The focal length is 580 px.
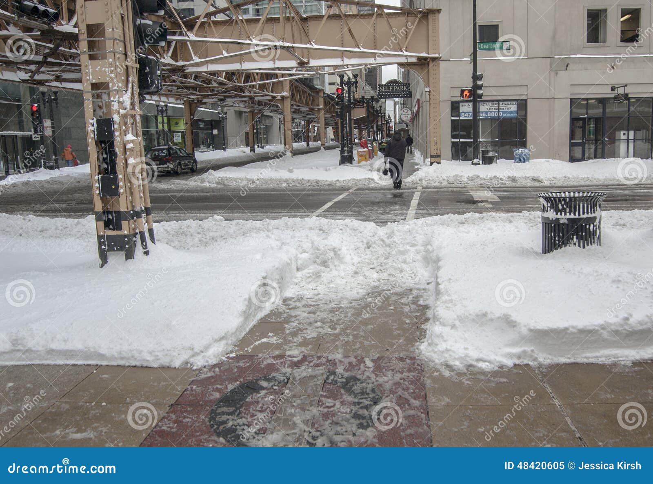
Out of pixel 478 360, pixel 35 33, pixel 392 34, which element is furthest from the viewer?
pixel 392 34

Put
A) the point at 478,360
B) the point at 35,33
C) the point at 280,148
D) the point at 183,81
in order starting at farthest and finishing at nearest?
the point at 280,148
the point at 183,81
the point at 35,33
the point at 478,360

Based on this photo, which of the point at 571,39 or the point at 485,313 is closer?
the point at 485,313

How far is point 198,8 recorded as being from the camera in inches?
2746

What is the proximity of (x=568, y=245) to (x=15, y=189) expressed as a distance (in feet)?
77.8

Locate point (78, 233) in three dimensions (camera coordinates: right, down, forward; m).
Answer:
(-4.63, -0.16, 10.77)

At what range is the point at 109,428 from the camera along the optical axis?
3838 mm

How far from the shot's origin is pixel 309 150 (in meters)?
76.8

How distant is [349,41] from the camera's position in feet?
79.5

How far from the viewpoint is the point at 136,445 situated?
143 inches

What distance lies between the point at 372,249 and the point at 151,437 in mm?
5667

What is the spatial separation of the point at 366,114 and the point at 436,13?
177 ft

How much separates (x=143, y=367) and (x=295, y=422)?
1.68 metres

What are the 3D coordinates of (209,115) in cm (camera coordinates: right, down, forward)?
(-1404, -1522, 6925)

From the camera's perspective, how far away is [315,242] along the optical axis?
29.1 ft

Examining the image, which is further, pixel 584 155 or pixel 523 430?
pixel 584 155

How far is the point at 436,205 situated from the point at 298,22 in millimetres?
12011

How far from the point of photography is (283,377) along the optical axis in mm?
4602

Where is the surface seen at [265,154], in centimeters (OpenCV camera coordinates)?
(-662, -943, 6216)

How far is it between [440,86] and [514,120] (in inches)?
177

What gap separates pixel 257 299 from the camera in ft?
20.9

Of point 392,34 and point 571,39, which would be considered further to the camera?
point 571,39

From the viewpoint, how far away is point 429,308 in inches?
249
